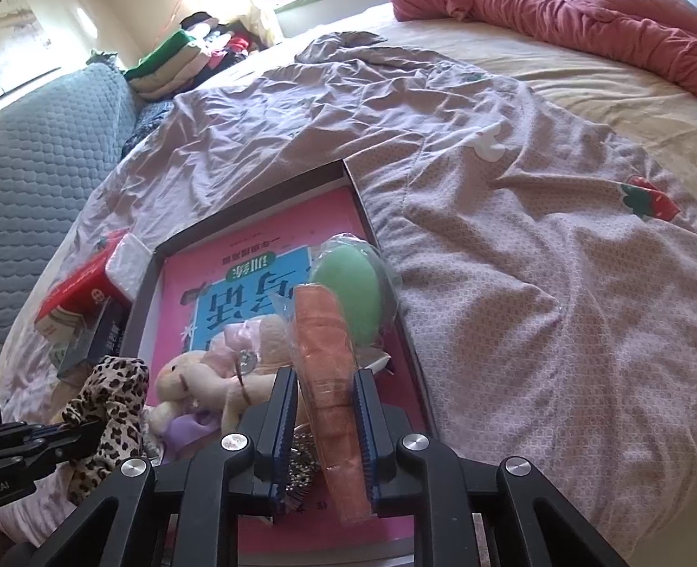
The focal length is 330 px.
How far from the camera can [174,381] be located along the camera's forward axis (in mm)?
164

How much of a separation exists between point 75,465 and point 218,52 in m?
2.037

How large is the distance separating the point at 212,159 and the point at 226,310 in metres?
0.364

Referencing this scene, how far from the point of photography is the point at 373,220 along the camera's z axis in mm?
270

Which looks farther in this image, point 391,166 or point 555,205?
point 391,166

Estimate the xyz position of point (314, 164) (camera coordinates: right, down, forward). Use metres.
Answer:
(-0.038, -0.136, 0.365)

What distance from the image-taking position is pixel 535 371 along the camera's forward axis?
0.151 meters

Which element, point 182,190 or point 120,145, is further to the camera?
point 120,145

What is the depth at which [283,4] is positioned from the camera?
6.620 ft

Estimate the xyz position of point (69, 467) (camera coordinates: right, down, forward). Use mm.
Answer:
(-158, 106, 119)

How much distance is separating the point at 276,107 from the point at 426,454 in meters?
0.657

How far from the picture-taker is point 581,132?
0.229 m

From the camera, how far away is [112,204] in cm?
61.7

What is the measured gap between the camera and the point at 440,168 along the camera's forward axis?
0.253 meters

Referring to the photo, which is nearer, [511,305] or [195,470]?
[195,470]

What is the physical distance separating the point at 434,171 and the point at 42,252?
41.24 inches

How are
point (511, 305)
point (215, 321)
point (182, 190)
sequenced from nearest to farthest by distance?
point (511, 305) → point (215, 321) → point (182, 190)

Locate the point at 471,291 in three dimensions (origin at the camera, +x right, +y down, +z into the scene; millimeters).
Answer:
(71, 4, 184)

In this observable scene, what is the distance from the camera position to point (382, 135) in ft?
1.157

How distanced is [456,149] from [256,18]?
2.531 metres

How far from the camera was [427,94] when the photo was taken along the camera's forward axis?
1.230ft

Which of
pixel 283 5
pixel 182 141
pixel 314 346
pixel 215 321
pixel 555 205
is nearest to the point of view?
pixel 314 346

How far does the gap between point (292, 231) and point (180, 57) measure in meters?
1.827
